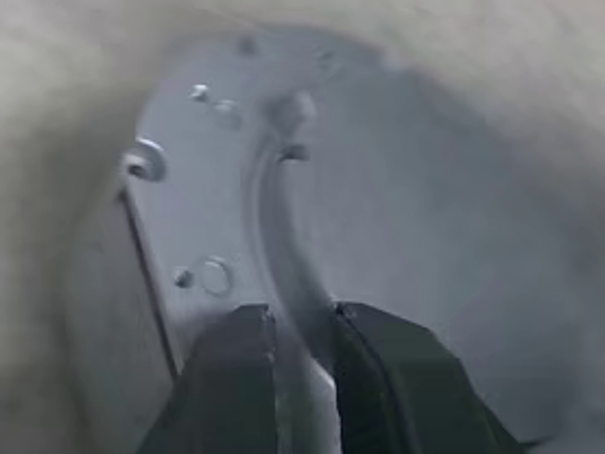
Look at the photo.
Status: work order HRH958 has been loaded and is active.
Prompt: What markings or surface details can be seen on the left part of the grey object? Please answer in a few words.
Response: Small circular marks and studs

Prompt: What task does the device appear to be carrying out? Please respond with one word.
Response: Grasping

Prompt: quick check: the spot at 402,77 or the spot at 381,234 closer to cam? Reply in plain English.
Response: I'd say the spot at 381,234.

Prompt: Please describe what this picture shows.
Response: A pair of dark gripper fingers is positioned at a grey, rounded object with a curved raised ridge and several small round details, set against a blurred beige surface.

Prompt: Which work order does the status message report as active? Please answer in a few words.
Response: Work order HRH958

Prompt: Estimate the camera's range to the spot at 245,103. Reply in plain English.
Response: Roughly 12.6 cm from the viewpoint.

Prompt: For the log: distance between the spot at 422,431 and the spot at 99,363? Reply in plain English.
Response: Around 5.5 cm, point to point.

